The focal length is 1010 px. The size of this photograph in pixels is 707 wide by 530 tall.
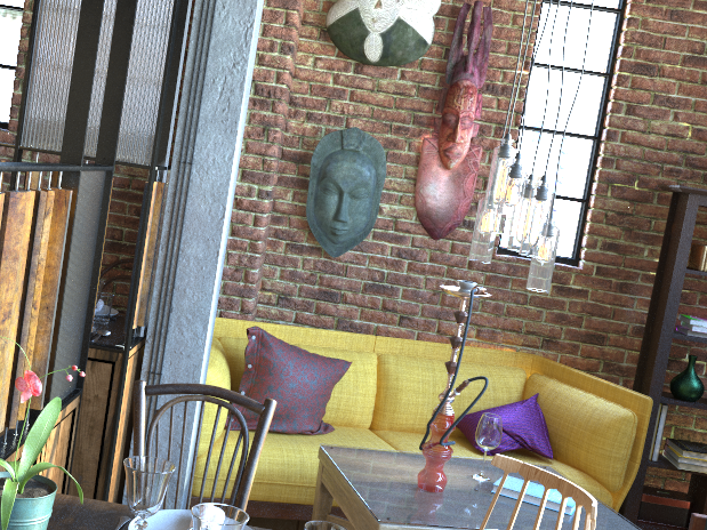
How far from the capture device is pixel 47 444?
2.38 m

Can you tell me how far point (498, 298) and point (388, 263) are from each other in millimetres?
562

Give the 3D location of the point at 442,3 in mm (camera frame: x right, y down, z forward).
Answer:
(420, -1248, 4840)

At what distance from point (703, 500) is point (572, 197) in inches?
60.9

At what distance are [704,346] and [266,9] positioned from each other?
8.69 ft

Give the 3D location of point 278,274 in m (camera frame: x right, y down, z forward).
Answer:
(-0.37, 0.05, 4.96)

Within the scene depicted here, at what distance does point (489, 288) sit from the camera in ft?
16.3

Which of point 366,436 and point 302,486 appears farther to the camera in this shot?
point 366,436

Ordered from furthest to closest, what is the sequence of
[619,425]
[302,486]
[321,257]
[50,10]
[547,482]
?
[321,257] > [619,425] > [302,486] > [50,10] > [547,482]

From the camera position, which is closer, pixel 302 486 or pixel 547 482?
pixel 547 482

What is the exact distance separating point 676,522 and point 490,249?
6.82 feet

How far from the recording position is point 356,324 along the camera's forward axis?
4.98 metres

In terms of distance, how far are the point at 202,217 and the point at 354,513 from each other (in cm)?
110

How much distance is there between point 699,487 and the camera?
4.84 meters

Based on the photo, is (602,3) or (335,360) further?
(602,3)

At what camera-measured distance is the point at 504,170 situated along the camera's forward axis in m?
3.28

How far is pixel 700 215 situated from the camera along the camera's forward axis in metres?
4.96

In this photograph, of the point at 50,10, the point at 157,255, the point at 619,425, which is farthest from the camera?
the point at 619,425

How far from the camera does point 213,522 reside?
170 centimetres

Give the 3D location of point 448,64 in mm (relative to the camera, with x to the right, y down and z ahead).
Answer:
(444, -951, 4805)

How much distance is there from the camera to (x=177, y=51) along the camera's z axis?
11.0 feet

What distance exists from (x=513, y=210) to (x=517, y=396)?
5.74ft

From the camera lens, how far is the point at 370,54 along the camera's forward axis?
188 inches
